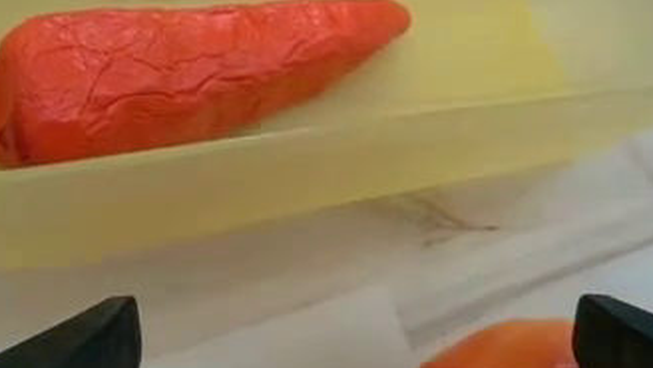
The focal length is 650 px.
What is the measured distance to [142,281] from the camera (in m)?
0.157

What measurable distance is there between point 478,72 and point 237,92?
12.1 cm

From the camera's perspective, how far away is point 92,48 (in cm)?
13.6

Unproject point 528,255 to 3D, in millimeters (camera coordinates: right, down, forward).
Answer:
(69, 25, 223)

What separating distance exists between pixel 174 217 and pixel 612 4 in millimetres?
202

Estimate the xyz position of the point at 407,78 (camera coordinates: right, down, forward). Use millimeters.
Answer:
(28, -37, 231)

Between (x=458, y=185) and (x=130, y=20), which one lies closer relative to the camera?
(x=130, y=20)

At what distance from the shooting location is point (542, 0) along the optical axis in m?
0.286

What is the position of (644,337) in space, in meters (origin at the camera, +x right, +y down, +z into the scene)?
(0.043, 0.021, 0.089)

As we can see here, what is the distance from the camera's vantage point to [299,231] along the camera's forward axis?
0.184 meters

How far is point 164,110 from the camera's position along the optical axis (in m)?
0.143

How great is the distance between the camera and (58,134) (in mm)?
127

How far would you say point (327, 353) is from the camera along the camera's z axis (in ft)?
0.566

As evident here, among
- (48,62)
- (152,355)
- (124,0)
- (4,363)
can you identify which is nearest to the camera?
(4,363)

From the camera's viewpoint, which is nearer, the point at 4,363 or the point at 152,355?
the point at 4,363

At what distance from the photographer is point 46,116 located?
0.413 ft

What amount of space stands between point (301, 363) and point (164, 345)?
0.037 metres

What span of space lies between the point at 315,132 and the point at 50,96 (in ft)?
0.178

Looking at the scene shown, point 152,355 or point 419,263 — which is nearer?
point 152,355

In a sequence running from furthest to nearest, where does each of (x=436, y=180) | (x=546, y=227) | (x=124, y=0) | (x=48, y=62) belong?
(x=546, y=227) > (x=436, y=180) > (x=124, y=0) > (x=48, y=62)

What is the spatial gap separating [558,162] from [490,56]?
0.160 ft

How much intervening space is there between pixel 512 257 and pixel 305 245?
7.8cm

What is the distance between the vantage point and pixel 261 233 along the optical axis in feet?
0.587
